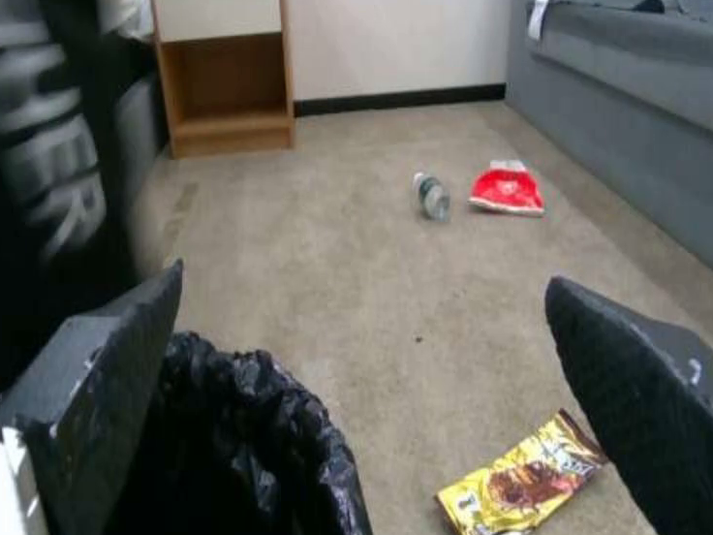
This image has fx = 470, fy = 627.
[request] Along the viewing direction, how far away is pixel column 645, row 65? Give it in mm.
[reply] 1049
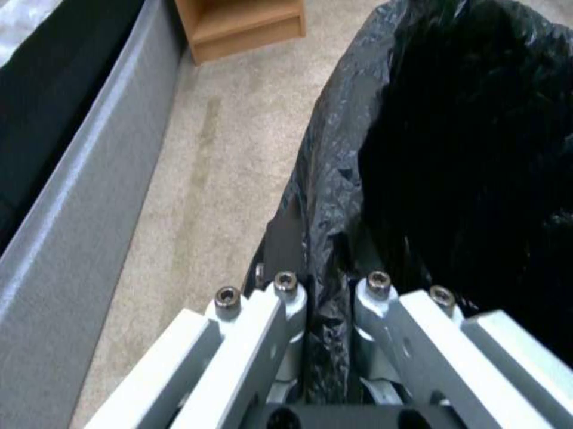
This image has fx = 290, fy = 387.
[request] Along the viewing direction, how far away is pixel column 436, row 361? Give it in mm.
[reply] 66
